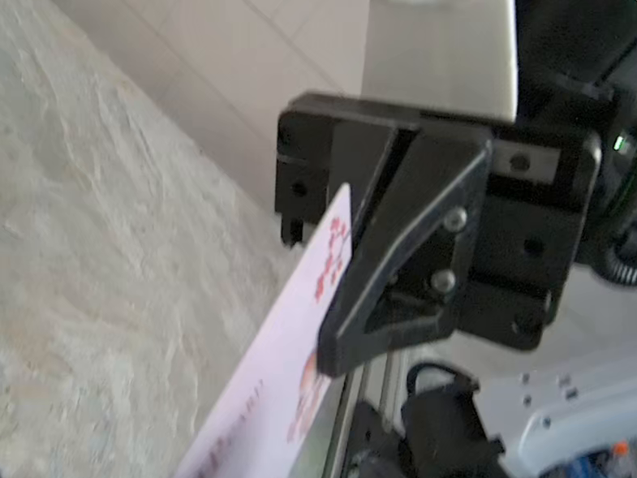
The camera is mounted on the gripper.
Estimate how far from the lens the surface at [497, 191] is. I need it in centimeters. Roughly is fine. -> about 21cm
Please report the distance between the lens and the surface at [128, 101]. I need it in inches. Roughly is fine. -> about 27in
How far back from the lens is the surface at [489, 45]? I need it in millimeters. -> about 183mm
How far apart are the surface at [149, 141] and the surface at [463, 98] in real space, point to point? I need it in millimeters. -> about 542mm
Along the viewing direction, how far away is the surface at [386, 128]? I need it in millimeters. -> about 190mm
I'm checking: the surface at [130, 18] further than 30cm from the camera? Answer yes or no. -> yes
